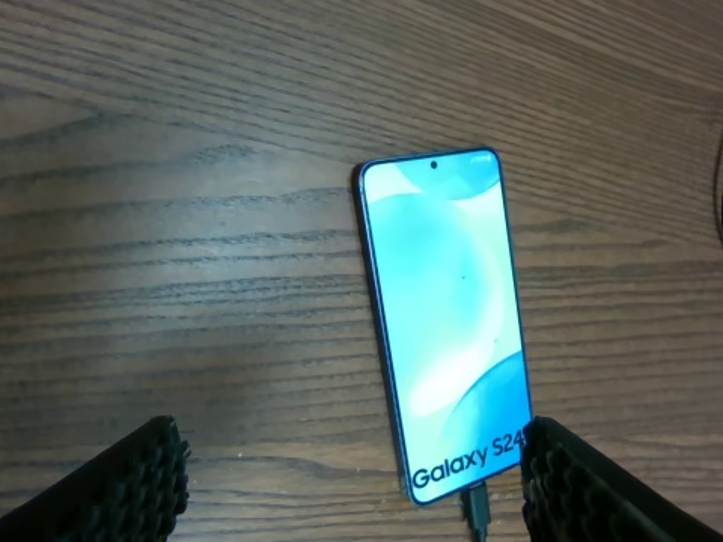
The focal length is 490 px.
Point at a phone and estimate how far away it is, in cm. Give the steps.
Position in the image: (434, 225)
Opposite edges: (425, 155), (469, 484)
Apparent size = √((469 − 425)² + (484 − 155)²) = 332 px
Real size ≈ 15.8 cm
Distance = focal length × real size ÷ apparent size = 490 × 15.8 ÷ 332 = 23.3 cm
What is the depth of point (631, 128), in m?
0.283
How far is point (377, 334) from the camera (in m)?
0.222
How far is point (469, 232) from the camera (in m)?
0.229
